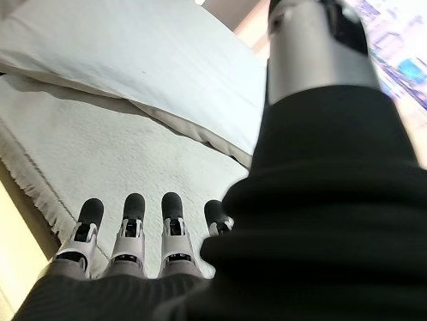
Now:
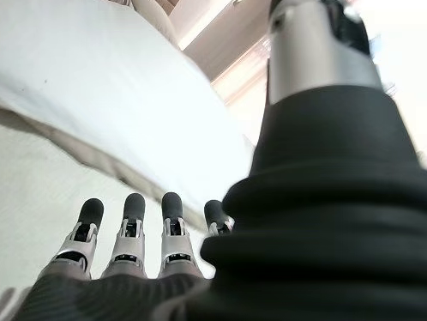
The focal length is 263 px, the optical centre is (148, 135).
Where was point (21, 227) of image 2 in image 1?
[150, 182]
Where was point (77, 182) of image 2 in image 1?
[177, 147]
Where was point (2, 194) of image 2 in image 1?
[130, 161]
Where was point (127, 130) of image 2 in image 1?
[203, 103]
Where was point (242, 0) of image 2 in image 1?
out of view
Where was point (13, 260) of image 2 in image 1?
[151, 203]
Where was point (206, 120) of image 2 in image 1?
[254, 84]
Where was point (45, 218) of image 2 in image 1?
[164, 174]
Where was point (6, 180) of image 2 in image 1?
[129, 151]
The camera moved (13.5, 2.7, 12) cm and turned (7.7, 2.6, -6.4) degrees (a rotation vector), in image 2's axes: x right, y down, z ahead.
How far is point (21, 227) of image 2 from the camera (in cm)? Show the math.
In image 1: (150, 182)
Lens distortion: small
With the camera's turn undone = (150, 182) rotated by (-7.7, -2.6, 6.4) degrees = (130, 219)
Disparity in x = 130 − 21 = 109 px
Pixels from centre = 130 − 148 = -18 px
Depth = (focal length × move right − pixels from centre × move ahead) ÷ disparity = (263 × 13.5 − (-18) × 12) ÷ 109 = (3550.5 − (-216)) ÷ 109 = 3766.5 ÷ 109 = 34.6 cm
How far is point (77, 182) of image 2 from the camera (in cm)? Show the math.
In image 1: (177, 147)
Lens distortion: small
With the camera's turn undone = (177, 147) rotated by (-7.7, -2.6, 6.4) degrees = (162, 185)
Disparity in x = 162 − 77 = 85 px
Pixels from centre = 162 − 148 = 14 px
Depth = (focal length × move right − pixels from centre × move ahead) ÷ disparity = (263 × 13.5 − 14 × 12) ÷ 85 = (3550.5 − 168) ÷ 85 = 3382.5 ÷ 85 = 39.8 cm
